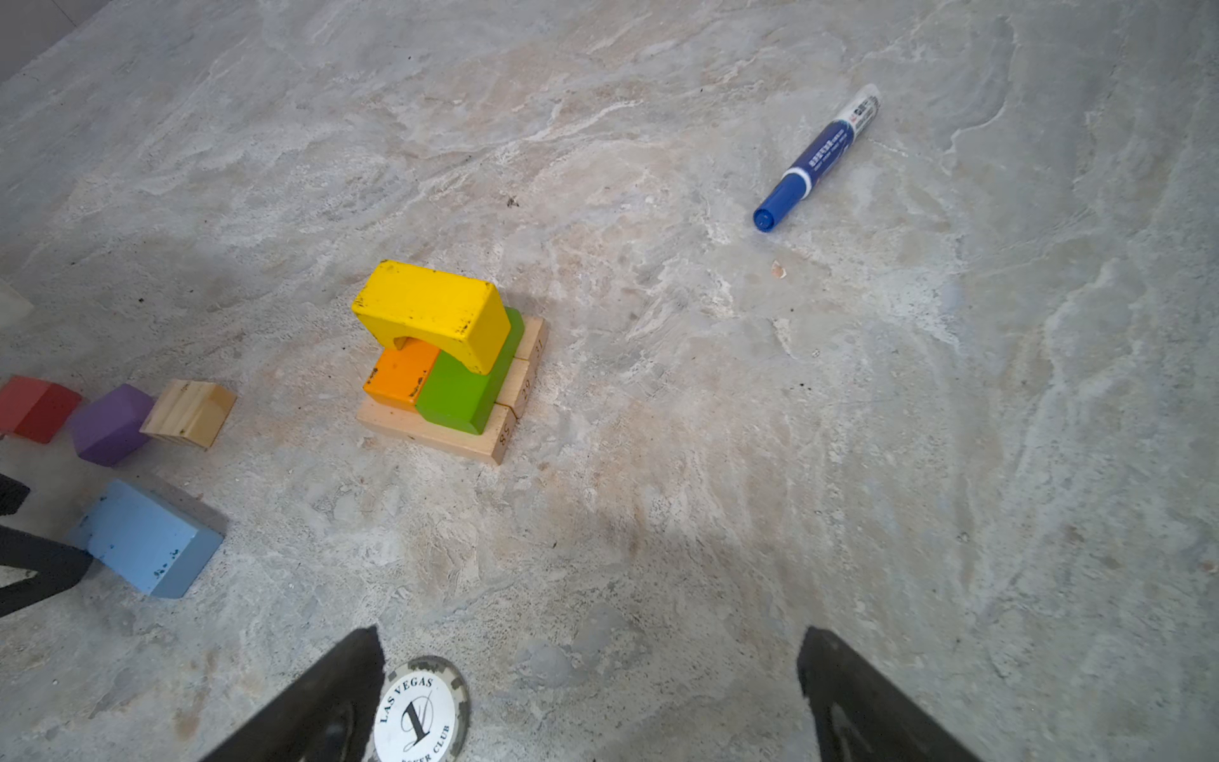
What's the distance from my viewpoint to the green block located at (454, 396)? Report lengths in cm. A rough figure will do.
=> Depth: 19 centimetres.
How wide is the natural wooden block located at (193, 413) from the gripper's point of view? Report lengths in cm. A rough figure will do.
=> Maybe 3 centimetres.
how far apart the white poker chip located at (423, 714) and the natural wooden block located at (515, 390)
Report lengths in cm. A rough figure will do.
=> Somewhere around 13 centimetres.
